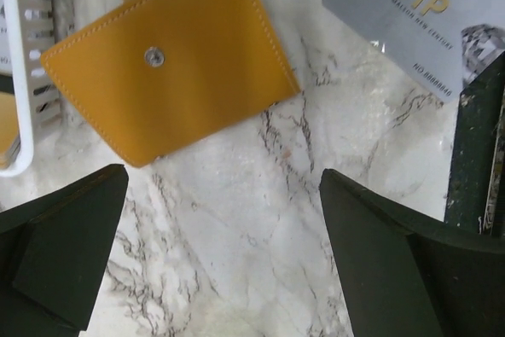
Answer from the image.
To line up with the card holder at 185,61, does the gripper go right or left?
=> left
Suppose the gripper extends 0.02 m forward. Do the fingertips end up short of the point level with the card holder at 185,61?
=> Yes
